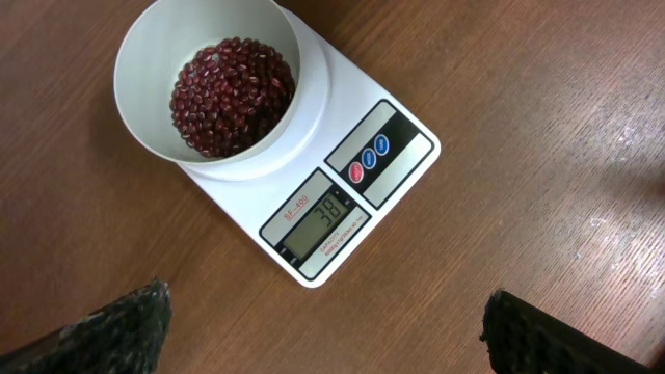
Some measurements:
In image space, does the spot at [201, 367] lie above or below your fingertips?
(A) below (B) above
(A)
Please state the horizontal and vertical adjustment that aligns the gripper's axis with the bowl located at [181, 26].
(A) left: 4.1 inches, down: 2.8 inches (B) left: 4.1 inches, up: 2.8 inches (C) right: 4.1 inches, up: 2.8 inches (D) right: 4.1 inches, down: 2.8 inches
(B)
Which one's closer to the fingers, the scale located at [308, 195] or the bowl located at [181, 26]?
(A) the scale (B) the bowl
(A)
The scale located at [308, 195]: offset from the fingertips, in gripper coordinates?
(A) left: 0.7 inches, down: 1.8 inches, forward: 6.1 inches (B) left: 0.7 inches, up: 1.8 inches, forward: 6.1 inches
(A)
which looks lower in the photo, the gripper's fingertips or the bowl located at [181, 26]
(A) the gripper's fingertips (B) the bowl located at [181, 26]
(A)
